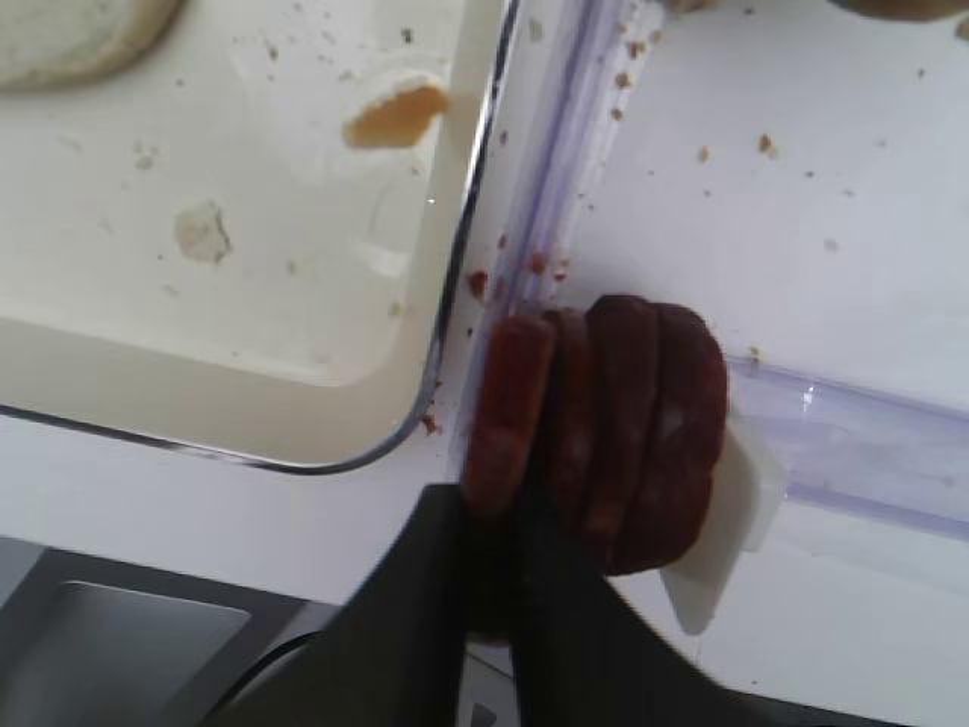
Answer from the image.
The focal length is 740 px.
Measure the width of the pale scrap from the image. Give it in m. Just the number. 0.011
Give the depth of the tray relative to the camera. Give it in m. Just the number. 0.180
